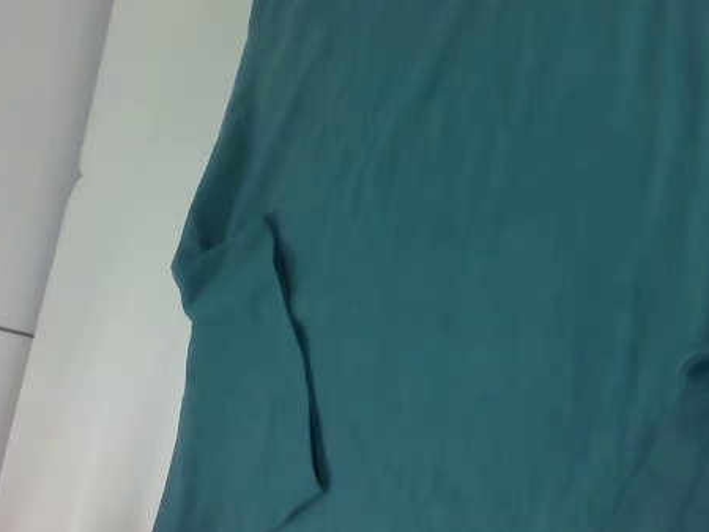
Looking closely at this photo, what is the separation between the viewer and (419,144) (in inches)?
18.64

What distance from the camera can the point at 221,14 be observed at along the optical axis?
73.1cm

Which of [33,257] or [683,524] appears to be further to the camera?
[33,257]

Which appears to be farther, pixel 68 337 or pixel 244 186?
pixel 68 337

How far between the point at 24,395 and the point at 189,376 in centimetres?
36.7

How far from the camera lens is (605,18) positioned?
0.389 meters

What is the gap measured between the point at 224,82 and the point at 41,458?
1.147 ft

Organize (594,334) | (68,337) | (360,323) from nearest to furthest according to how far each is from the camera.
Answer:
1. (594,334)
2. (360,323)
3. (68,337)

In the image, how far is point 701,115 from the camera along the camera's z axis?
1.106ft

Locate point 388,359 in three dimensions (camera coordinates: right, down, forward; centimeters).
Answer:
(1.6, 4.4, 44.9)

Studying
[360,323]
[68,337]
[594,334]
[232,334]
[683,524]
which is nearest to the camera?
[683,524]

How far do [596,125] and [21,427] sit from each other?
2.153ft

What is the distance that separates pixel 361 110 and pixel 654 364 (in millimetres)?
254

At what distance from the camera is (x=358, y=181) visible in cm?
51.0

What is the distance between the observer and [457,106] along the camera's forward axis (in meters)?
0.457

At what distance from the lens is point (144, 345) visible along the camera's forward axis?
0.686m

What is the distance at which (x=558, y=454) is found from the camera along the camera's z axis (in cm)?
35.2

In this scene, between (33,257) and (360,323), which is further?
(33,257)

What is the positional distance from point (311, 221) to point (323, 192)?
18 mm

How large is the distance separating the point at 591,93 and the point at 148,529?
389mm

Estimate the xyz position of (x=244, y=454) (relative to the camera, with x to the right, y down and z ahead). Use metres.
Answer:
(-0.059, 0.101, 0.520)

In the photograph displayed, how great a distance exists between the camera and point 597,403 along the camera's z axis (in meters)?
0.342

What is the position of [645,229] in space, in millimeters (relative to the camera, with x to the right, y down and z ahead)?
(105, -13, 345)
